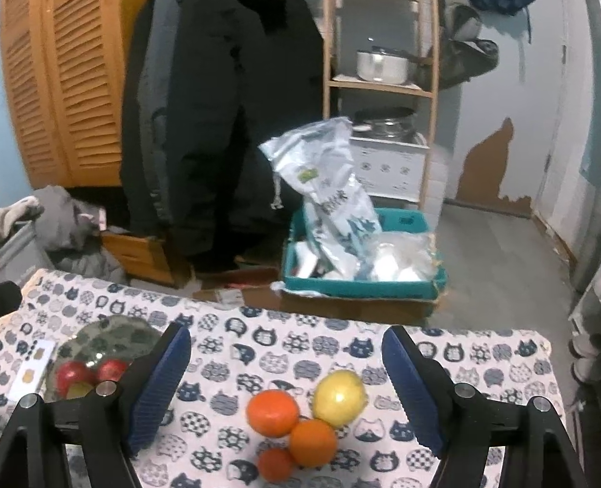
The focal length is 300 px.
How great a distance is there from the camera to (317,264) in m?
0.675

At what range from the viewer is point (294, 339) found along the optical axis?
0.445m

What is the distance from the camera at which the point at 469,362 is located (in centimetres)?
39.1

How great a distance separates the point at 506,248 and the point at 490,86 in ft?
2.747

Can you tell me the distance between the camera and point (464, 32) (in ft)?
1.877

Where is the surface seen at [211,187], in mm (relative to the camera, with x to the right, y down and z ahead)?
(-204, -132, 661)

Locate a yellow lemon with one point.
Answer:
[340, 396]

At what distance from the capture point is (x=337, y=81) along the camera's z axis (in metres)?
0.687

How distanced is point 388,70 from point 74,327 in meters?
0.949

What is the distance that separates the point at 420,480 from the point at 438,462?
0.118ft

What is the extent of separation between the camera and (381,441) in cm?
32.0

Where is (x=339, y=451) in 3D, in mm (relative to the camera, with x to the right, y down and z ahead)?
(53, 265, 313)

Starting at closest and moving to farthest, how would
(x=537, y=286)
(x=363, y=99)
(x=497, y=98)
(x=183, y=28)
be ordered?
(x=183, y=28) < (x=363, y=99) < (x=537, y=286) < (x=497, y=98)

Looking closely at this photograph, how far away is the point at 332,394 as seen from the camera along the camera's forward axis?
1.077 ft

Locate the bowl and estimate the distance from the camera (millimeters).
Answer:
(116, 336), 447 millimeters

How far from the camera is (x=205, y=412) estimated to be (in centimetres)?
33.5

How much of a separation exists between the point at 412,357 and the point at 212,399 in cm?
34.9

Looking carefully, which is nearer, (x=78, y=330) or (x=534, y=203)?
(x=78, y=330)

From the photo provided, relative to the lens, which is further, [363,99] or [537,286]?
[537,286]
